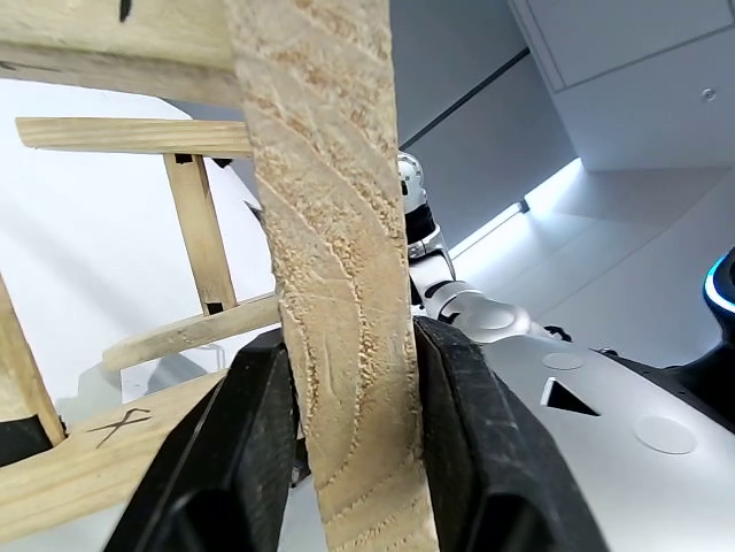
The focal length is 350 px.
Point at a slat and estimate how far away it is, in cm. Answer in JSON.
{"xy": [312, 60], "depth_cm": 6.6}
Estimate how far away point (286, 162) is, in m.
0.070
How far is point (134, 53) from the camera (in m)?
0.080
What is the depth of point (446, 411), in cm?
6.4
